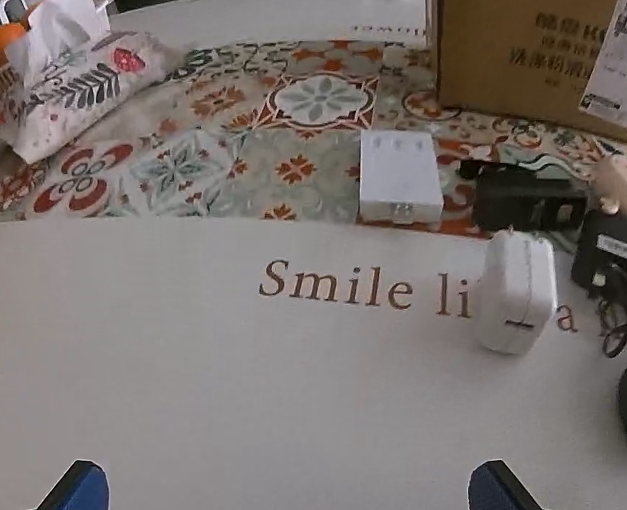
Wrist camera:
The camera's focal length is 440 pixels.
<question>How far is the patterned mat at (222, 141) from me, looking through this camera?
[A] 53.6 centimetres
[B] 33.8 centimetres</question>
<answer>[B] 33.8 centimetres</answer>
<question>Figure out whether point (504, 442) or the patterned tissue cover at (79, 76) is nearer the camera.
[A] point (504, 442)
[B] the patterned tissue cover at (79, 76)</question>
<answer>[A] point (504, 442)</answer>
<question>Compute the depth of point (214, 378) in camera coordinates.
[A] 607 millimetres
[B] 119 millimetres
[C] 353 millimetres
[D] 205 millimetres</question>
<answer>[D] 205 millimetres</answer>
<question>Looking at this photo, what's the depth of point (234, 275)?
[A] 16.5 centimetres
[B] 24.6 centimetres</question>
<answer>[B] 24.6 centimetres</answer>
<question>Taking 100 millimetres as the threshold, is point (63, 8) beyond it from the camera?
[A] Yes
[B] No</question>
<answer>[A] Yes</answer>
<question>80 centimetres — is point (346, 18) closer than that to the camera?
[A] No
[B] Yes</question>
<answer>[B] Yes</answer>
